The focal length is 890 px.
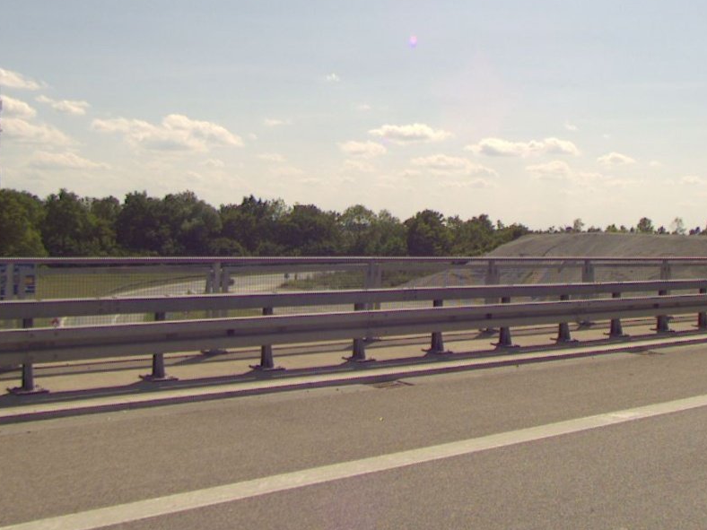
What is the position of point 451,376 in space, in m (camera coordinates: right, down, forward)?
(1.13, 1.23, 10.32)

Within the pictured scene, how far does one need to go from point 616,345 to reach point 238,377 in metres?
6.15

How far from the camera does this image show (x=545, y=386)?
951 cm

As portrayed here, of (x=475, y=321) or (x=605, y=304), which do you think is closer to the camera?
(x=475, y=321)

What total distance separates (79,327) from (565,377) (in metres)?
5.42

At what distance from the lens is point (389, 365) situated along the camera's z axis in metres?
10.4

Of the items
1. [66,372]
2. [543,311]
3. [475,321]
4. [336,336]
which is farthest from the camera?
[543,311]

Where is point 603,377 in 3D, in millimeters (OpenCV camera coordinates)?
(2882, 1239, 10339)

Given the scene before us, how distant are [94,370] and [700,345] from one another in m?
9.12

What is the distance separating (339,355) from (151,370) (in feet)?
8.16

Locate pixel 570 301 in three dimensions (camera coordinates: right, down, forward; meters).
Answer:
(3.09, 0.50, 12.74)

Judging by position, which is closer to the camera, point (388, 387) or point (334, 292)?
point (388, 387)

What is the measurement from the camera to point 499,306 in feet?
38.9

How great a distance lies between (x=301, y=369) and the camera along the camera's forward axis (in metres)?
9.94

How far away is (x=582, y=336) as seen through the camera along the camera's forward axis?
13552mm

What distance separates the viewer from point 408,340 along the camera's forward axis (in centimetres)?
1230

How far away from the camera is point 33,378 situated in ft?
28.9

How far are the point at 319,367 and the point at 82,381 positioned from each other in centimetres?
265

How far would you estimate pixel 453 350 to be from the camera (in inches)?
457

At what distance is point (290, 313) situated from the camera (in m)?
11.3

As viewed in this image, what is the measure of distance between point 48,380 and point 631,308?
8897mm

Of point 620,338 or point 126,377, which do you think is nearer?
point 126,377

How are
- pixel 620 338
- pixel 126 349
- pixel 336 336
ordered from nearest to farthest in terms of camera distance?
pixel 126 349 < pixel 336 336 < pixel 620 338
